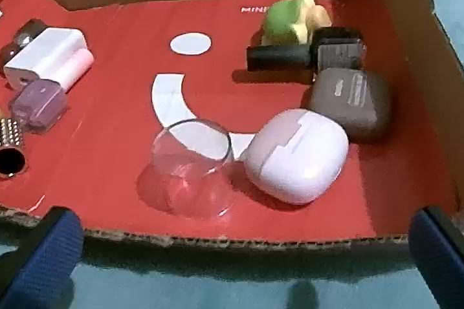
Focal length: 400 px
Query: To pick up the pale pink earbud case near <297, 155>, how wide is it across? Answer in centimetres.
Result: 4
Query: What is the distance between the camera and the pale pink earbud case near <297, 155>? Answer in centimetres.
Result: 18
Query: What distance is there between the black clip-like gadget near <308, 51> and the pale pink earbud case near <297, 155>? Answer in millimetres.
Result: 87
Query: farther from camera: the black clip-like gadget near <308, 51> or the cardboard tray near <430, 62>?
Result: black clip-like gadget
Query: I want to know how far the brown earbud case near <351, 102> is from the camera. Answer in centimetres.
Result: 22
